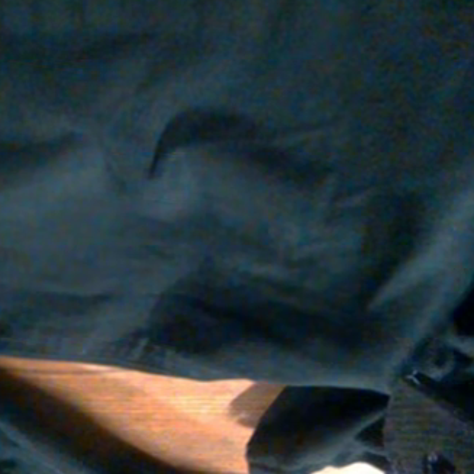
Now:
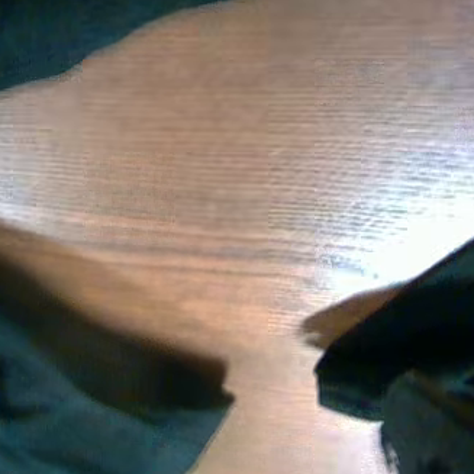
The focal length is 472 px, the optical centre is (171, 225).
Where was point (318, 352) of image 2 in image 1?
[249, 432]
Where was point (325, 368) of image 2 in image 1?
[252, 444]
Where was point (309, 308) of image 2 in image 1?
[233, 390]
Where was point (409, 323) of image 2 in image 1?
[311, 395]
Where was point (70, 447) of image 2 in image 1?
out of view
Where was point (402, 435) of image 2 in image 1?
on the gripper
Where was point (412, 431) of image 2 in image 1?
on the gripper
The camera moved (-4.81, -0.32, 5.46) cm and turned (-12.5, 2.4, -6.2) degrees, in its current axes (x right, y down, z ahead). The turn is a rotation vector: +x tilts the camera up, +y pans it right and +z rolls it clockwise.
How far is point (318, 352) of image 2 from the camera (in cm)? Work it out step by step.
In image 1: (249, 432)
Lens distortion: small
Without the rotation = (249, 432) rotated by (12.5, -2.4, 6.2) degrees = (208, 323)
Parallax in x = 208 - 318 = -110 px
Pixels from centre = 208 - 171 = 37 px
Depth = (focal length * move right - pixels from centre * move ahead) / parallax = (472 * (-4.81) - 37 * 5.46) / (-110) = (-2270.32 - 202.02) / (-110) = -2472.34 / (-110) = 22.5 cm
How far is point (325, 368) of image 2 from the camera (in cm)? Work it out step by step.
In image 1: (252, 444)
Lens distortion: small
Without the rotation = (252, 444) rotated by (12.5, -2.4, 6.2) degrees = (210, 334)
Parallax in x = 210 - 325 = -115 px
Pixels from centre = 210 - 171 = 39 px
Depth = (focal length * move right - pixels from centre * move ahead) / parallax = (472 * (-4.81) - 39 * 5.46) / (-115) = (-2270.32 - 212.94) / (-115) = -2483.26 / (-115) = 21.6 cm
